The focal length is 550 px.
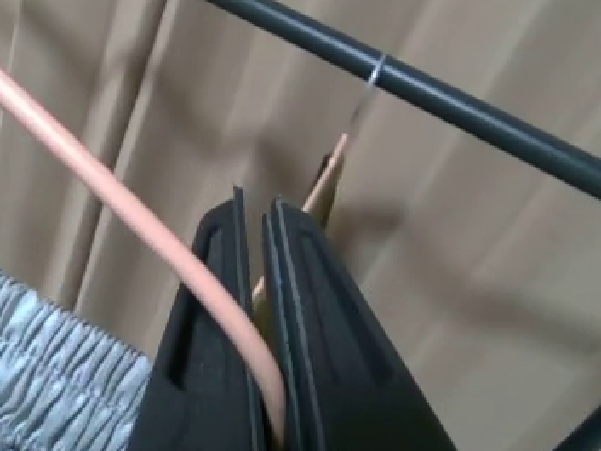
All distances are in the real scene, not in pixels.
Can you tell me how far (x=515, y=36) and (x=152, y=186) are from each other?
0.46m

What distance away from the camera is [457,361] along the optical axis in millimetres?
731

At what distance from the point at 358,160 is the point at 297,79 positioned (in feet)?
0.39

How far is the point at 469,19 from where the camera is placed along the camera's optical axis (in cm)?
58.5

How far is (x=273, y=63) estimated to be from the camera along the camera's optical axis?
64.3 cm

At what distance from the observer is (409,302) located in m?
0.72

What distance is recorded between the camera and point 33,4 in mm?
642

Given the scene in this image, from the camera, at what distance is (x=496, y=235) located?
26.04 inches

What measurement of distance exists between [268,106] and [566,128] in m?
0.31

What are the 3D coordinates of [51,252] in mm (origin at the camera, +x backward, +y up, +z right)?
(-838, -43, -396)

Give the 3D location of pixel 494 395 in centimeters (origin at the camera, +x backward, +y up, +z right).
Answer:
(-74.0, -21.7, 24.3)

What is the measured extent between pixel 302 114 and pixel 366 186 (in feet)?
0.38

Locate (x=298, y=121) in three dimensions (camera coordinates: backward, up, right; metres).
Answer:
(-0.663, 0.121, -0.004)

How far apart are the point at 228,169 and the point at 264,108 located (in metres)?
0.09

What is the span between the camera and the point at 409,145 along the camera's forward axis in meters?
0.66

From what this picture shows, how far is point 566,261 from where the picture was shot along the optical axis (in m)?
0.65

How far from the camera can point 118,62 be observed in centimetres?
70.6

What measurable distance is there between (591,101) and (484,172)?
0.12m
